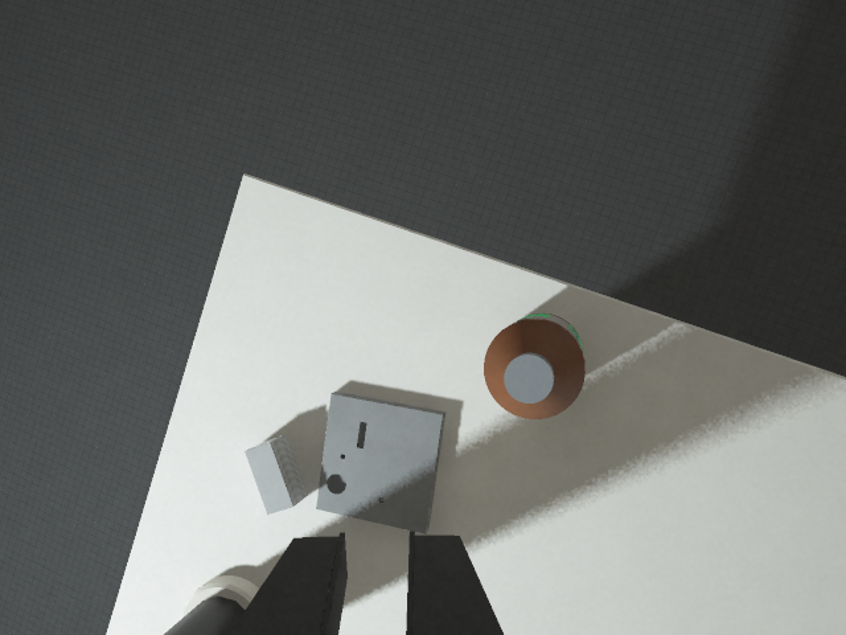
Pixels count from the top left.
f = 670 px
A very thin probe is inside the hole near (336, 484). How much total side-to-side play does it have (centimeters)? 1.8
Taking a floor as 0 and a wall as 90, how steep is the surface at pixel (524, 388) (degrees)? 0
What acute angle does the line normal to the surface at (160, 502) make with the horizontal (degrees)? 90
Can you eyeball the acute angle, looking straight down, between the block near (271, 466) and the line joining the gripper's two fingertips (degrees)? 70
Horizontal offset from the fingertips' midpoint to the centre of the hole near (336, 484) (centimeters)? 21.3
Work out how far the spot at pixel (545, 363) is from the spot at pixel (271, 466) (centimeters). 29.6
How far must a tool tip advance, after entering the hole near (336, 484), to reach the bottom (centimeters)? 0.8
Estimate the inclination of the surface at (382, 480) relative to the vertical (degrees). 90
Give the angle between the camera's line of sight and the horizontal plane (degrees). 77
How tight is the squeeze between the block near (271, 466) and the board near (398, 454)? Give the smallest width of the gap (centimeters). 1.3
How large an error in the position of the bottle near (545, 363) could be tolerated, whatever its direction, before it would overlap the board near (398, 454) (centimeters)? 6.4
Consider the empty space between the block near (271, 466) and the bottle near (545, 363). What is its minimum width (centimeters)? 21.2
